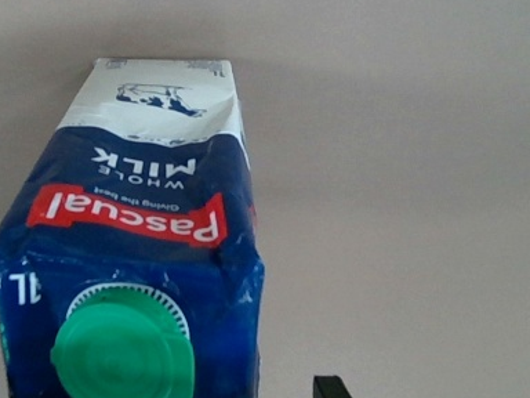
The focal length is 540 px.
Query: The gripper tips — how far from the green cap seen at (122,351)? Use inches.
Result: 1.8in.
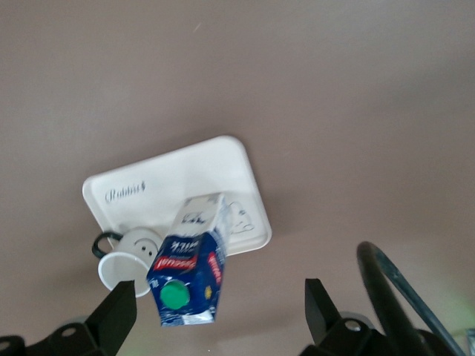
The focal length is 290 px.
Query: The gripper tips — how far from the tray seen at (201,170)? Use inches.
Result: 13.5in.
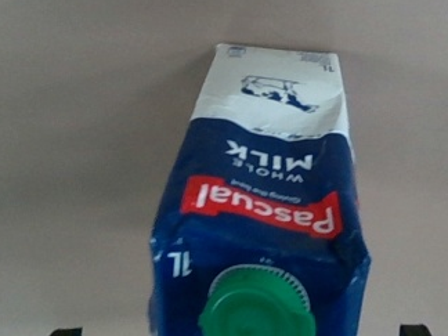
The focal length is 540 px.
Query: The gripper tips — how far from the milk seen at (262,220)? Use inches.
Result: 1.5in.
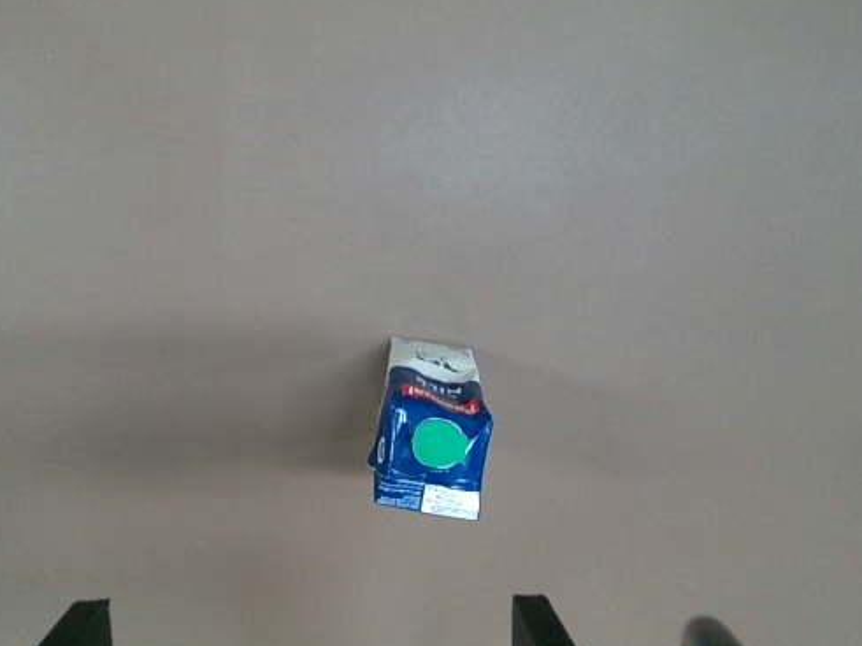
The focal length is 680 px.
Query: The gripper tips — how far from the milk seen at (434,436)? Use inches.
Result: 11.0in.
